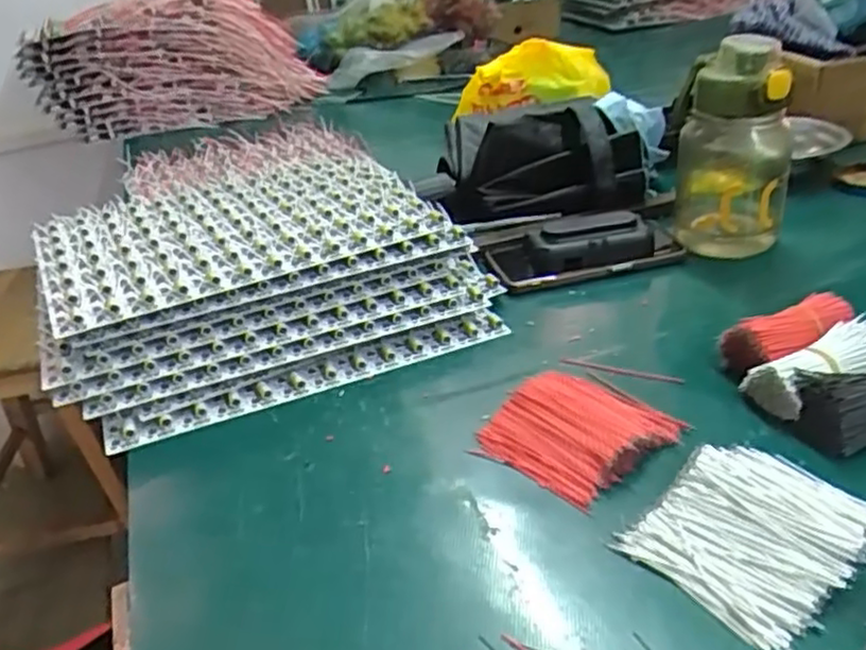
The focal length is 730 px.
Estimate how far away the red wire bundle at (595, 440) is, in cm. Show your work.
Edge pixels: (476, 437), (688, 426)
True size ≈ 12.7 cm
Apparent size = sqrt((688 - 476)^2 + (437 - 426)^2) = 212 px
Distance = focal length * true size / apparent size = 730 * 12.7 / 212 = 43.7 cm
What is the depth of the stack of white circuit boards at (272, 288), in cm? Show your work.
Edge pixels: (42, 370), (472, 240)
True size ≈ 37.5 cm
Apparent size = sqrt((472 - 42)^2 + (370 - 240)^2) = 449 px
Distance = focal length * true size / apparent size = 730 * 37.5 / 449 = 61.0 cm
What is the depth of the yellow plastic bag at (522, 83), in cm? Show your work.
Edge pixels: (458, 102), (610, 81)
True size ≈ 19.4 cm
Apparent size = sqrt((610 - 458)^2 + (102 - 81)^2) = 153 px
Distance = focal length * true size / apparent size = 730 * 19.4 / 153 = 92.6 cm
